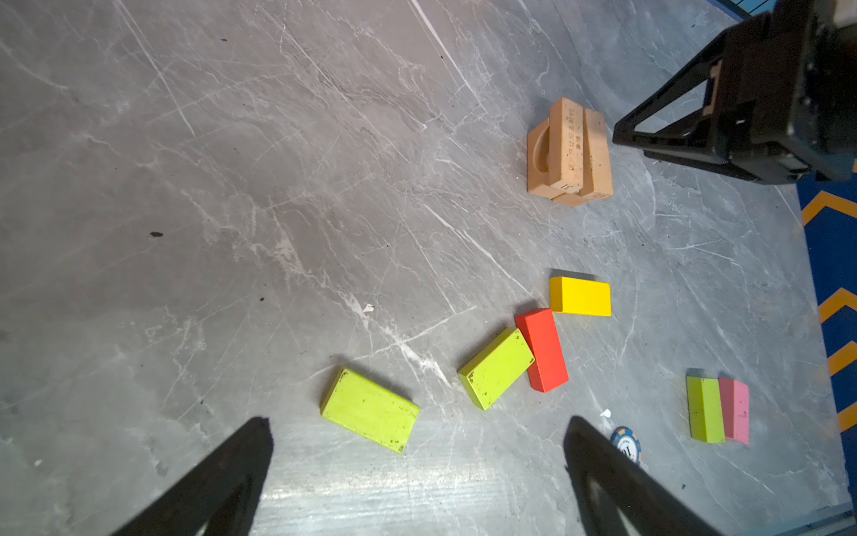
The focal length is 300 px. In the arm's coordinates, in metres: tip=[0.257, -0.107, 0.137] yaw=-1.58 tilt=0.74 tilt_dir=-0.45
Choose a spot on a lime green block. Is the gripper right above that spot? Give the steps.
Lime green block: pixel (361, 406)
Spot straight below the gripper: (353, 379)
Error right in the picture: about 0.006 m
Error up in the picture: about -0.017 m
Picture right, in the arm's axes = (cos(yaw), sin(yaw)) = (cos(-1.58), sin(-1.58)) = (-0.009, -1.000)
Picture up, in the arm's axes = (-sin(yaw), cos(yaw)) = (1.000, -0.009)
Move = error right * picture right + error up * picture up = 0.006 * (-0.009, -1.000) + (-0.017) * (1.000, -0.009) = (-0.017, -0.006) m
New position = tip + move = (0.257, -0.107) + (-0.017, -0.006) = (0.240, -0.113) m
Length of the move = sqrt((-0.017)^2 + (-0.006)^2) = 0.018 m
Lined up (within 0.02 m)? 0.018 < 0.02, so yes
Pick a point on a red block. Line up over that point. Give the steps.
Red block: pixel (549, 373)
Spot straight below the gripper: (353, 379)
Error right in the picture: about 0.162 m
Error up in the picture: about -0.007 m
Picture right, in the arm's axes = (cos(yaw), sin(yaw)) = (cos(-1.58), sin(-1.58)) = (-0.009, -1.000)
Picture up, in the arm's axes = (-sin(yaw), cos(yaw)) = (1.000, -0.009)
Move = error right * picture right + error up * picture up = 0.162 * (-0.009, -1.000) + (-0.007) * (1.000, -0.009) = (-0.008, -0.162) m
New position = tip + move = (0.257, -0.107) + (-0.008, -0.162) = (0.249, -0.269) m
Length of the move = sqrt((-0.008)^2 + (-0.162)^2) = 0.162 m
Lined up already (within 0.02 m)? 0.162 >= 0.02, so no
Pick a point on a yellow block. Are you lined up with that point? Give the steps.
Yellow block: pixel (578, 296)
Spot straight below the gripper: (353, 379)
Error right in the picture: about 0.202 m
Error up in the picture: about 0.054 m
Picture right, in the arm's axes = (cos(yaw), sin(yaw)) = (cos(-1.58), sin(-1.58)) = (-0.009, -1.000)
Picture up, in the arm's axes = (-sin(yaw), cos(yaw)) = (1.000, -0.009)
Move = error right * picture right + error up * picture up = 0.202 * (-0.009, -1.000) + 0.054 * (1.000, -0.009) = (0.052, -0.202) m
New position = tip + move = (0.257, -0.107) + (0.052, -0.202) = (0.309, -0.309) m
Length of the move = sqrt(0.052^2 + (-0.202)^2) = 0.209 m
Lined up (within 0.02 m)? 0.209 >= 0.02, so no
